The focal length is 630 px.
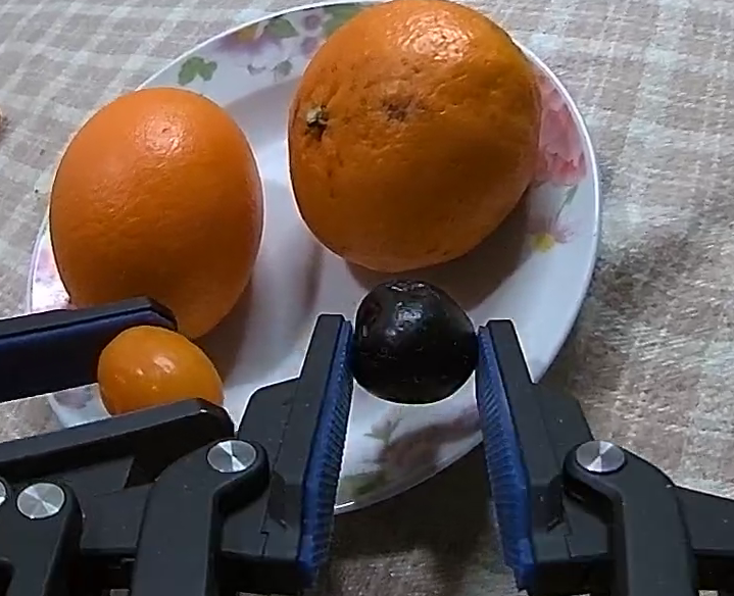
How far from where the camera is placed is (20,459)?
0.095 metres

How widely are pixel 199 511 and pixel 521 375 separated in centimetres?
5.6

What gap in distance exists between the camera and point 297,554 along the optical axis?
0.241 ft

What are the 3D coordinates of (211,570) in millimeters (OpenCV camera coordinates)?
(-18, 32, 66)

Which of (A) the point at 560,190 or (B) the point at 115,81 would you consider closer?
(A) the point at 560,190

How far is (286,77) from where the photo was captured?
0.219m

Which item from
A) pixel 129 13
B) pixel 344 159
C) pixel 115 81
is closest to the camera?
pixel 344 159

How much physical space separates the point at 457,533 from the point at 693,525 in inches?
3.41

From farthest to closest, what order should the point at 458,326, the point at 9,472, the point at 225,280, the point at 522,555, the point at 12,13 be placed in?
the point at 12,13
the point at 225,280
the point at 458,326
the point at 9,472
the point at 522,555

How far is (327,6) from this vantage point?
212 mm

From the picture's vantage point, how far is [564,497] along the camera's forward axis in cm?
7.9

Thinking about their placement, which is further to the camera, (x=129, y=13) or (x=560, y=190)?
(x=129, y=13)

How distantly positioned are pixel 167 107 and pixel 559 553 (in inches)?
5.72

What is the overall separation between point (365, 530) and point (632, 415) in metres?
0.074

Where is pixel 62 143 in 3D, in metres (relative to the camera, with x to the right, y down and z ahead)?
(-0.147, -0.068, 0.270)

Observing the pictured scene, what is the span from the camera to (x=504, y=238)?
165 millimetres

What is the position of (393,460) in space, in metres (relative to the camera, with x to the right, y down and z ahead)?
(0.005, 0.036, 0.137)

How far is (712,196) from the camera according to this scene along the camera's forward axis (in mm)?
175

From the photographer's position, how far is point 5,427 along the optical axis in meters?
0.198

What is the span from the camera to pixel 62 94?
11.45 inches

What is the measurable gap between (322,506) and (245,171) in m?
0.109

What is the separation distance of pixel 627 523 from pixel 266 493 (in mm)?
46

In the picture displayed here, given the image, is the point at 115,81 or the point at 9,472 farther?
the point at 115,81
